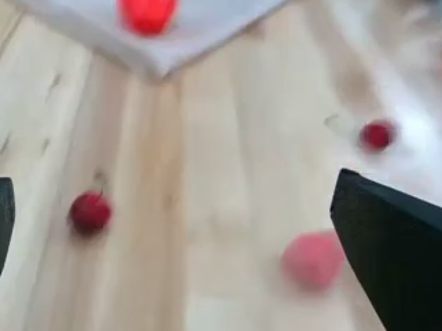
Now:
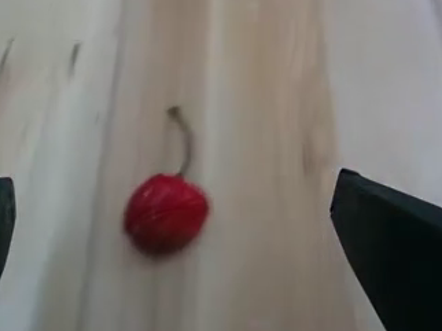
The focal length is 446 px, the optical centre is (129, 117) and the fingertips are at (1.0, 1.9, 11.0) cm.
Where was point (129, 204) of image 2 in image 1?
[73, 207]
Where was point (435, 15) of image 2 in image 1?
[240, 139]
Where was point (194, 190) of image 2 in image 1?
[107, 202]
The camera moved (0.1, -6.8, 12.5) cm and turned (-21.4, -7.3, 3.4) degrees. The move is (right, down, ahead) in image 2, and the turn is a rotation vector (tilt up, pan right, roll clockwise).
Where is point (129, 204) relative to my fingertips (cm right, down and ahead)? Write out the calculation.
In image 1: (73, 207)
Lens distortion: small
Without the rotation = (73, 207) rotated by (21.4, 7.3, -3.4) degrees = (131, 40)
Disparity in y = 40 - 204 = -164 px
Pixels from centre = 40 - 117 = -77 px
Depth = (focal length × move down - pixels from centre × move ahead) / disparity = (446 × (-6.8) - (-77) × 12.5) / (-164) = (-3032.8 - (-962.5)) / (-164) = -2070.3 / (-164) = 12.6 cm
Right of the camera = (x - centre x) × depth / focal length = (129 - 129) × 12.6 / 446 = 0.0 cm
Down from the camera = (y - centre y) × depth / focal length = (204 - 117) × 12.6 / 446 = 2.5 cm
From the fingertips = (right, down, depth) - fingertips = (0.0, 2.5, 12.6) - (1.0, 1.9, 11.0) = (-1.0, 0.6, 1.6) cm
Is that point where the fingertips would close? maybe
